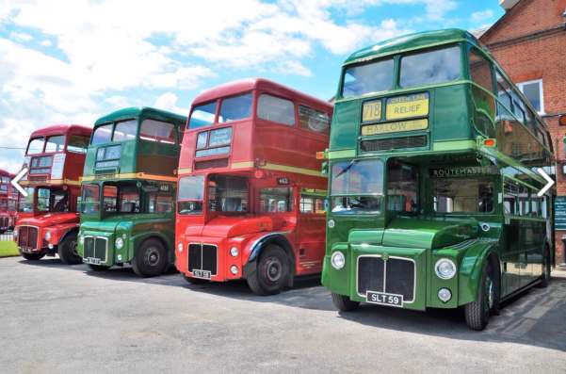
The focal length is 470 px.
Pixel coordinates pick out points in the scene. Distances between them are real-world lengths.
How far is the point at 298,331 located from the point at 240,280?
471cm

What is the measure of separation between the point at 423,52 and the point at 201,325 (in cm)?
458

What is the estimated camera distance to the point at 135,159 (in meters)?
10.8

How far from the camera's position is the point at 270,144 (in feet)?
28.7

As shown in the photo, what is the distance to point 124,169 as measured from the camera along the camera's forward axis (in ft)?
36.0

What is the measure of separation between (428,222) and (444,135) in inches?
45.1

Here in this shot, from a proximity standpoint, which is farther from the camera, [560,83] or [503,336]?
[560,83]

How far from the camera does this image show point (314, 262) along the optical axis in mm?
9531

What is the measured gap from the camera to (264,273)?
26.9ft

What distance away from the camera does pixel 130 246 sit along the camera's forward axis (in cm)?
1038

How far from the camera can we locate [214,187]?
29.9 ft

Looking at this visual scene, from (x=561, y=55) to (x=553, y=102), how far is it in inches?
53.6

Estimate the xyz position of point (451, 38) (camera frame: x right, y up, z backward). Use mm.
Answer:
(2174, 1919, -6113)

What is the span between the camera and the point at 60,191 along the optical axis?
1420 cm

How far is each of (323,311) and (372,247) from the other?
144 centimetres

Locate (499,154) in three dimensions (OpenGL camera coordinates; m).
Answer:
(3.00, 0.46, -6.57)

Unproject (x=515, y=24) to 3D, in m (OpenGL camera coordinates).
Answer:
(7.14, 5.00, -14.55)

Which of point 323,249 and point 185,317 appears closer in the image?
point 185,317

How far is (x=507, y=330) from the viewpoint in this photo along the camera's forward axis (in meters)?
5.76

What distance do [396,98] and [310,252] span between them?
159 inches

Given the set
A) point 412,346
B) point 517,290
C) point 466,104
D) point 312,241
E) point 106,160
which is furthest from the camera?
point 106,160

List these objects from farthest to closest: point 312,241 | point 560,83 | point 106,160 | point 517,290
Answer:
1. point 560,83
2. point 106,160
3. point 312,241
4. point 517,290

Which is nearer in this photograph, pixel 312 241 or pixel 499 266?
pixel 499 266
